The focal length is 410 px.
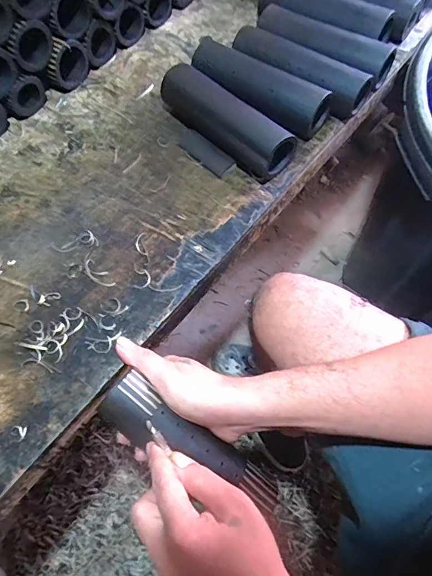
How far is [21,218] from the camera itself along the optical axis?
46.6 centimetres

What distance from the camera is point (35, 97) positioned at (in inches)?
20.75

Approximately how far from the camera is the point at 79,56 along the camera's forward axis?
0.541 meters

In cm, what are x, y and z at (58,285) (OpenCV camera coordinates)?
(-16.4, -0.3, 42.8)

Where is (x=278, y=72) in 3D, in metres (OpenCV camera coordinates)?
(0.074, -0.255, 0.488)

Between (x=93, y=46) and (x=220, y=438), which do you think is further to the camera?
(x=93, y=46)

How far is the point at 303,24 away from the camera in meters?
0.527

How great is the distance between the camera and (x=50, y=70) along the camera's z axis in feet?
1.700

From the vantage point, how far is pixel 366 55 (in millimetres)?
488

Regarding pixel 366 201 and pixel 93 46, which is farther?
pixel 366 201

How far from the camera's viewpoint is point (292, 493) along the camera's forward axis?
79.1 cm

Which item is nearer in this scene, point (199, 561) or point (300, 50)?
point (199, 561)

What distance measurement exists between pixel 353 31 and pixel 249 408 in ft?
1.538

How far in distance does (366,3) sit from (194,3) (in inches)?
10.48

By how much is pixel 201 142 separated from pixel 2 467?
0.399 metres

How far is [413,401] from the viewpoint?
1.106 ft

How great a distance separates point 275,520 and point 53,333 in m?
0.601

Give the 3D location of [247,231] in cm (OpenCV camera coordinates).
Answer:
(3.5, -6.2, 45.6)

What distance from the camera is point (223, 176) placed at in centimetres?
48.2

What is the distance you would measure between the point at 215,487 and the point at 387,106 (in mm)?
937

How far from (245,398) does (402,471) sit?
0.538 feet

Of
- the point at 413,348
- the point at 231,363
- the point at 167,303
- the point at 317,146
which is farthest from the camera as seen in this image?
the point at 231,363

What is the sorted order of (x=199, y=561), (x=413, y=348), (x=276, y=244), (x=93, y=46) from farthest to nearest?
(x=276, y=244), (x=93, y=46), (x=413, y=348), (x=199, y=561)
